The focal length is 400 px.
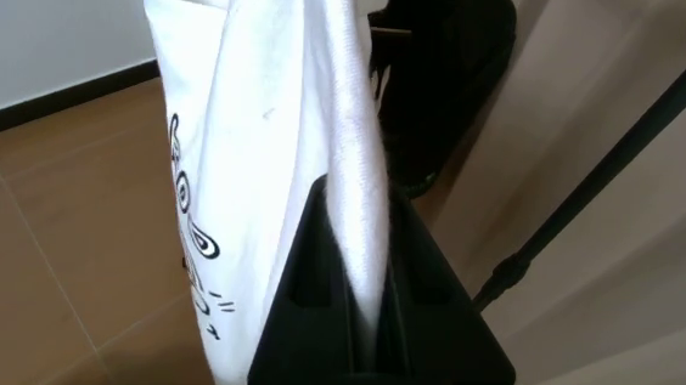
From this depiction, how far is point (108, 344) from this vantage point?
3.500 ft

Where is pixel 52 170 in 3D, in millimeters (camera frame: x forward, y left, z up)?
(1385, 1072, 81)

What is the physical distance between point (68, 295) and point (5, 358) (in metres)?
0.21

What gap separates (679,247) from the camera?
0.55 m

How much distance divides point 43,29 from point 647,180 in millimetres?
1743

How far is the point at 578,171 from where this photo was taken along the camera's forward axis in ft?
1.99

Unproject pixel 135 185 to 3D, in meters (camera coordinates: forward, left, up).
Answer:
(1.398, 0.762, 0.026)

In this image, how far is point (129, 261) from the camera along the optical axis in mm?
1224

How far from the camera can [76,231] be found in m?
1.26

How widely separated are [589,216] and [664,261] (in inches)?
4.39

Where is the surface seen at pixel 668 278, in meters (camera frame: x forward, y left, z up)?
(0.581, -0.477, -0.127)

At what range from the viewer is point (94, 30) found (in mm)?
1407

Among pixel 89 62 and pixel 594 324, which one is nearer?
pixel 594 324

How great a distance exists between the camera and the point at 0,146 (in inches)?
55.61

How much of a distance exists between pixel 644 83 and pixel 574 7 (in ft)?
0.41

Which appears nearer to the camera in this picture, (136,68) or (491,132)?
(491,132)

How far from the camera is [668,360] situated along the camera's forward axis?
63.7 centimetres

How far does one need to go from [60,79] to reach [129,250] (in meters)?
0.76

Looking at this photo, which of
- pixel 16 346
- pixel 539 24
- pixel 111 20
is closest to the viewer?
pixel 539 24

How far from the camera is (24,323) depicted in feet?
3.47

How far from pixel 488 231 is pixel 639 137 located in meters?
0.49

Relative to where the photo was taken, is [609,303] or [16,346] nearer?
[609,303]

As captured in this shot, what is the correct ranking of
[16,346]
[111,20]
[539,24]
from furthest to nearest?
1. [111,20]
2. [16,346]
3. [539,24]
